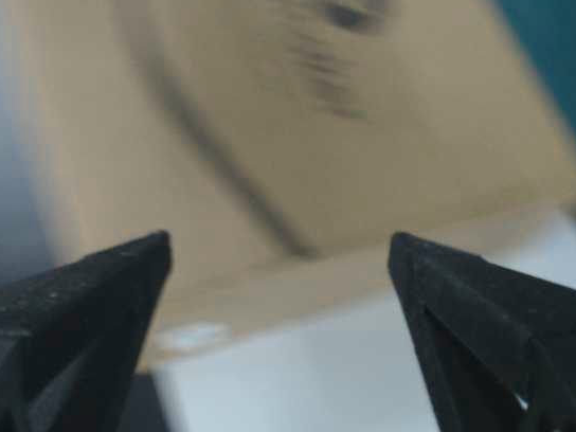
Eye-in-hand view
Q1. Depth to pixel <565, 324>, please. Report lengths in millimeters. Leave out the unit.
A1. 94

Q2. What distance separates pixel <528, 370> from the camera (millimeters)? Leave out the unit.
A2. 91

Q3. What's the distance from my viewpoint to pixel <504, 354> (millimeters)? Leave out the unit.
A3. 98

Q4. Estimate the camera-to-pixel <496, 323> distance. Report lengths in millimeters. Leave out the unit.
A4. 100

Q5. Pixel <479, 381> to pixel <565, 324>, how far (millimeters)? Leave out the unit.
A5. 37

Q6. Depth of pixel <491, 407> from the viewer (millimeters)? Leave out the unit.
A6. 121

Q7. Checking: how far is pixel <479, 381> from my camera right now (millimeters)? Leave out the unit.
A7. 127

